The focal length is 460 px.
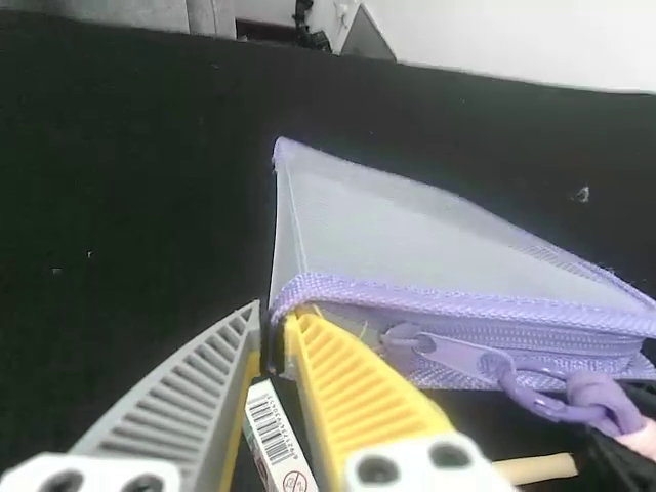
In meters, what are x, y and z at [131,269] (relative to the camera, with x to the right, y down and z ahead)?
(-0.123, 0.015, 0.292)

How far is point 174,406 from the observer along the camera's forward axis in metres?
0.095

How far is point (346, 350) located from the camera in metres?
0.111

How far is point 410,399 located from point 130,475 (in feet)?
0.174

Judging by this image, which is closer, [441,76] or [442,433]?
[442,433]

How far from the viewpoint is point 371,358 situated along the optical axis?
108 mm

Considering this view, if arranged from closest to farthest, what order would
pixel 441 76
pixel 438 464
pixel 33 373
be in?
pixel 438 464 → pixel 33 373 → pixel 441 76

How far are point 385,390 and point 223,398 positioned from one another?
35mm

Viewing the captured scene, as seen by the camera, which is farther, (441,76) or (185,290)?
(441,76)

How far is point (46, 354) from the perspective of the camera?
0.259m

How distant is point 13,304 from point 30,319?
12 mm

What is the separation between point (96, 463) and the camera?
73mm

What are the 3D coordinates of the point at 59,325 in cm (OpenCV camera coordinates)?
(-15.4, 4.6, 26.8)

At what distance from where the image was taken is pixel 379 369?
104 mm

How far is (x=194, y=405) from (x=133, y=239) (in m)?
0.228

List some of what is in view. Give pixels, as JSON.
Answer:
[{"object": "zip slider", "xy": [410, 344]}]

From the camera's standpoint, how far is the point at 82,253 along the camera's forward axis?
11.26 inches

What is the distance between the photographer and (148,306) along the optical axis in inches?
11.24
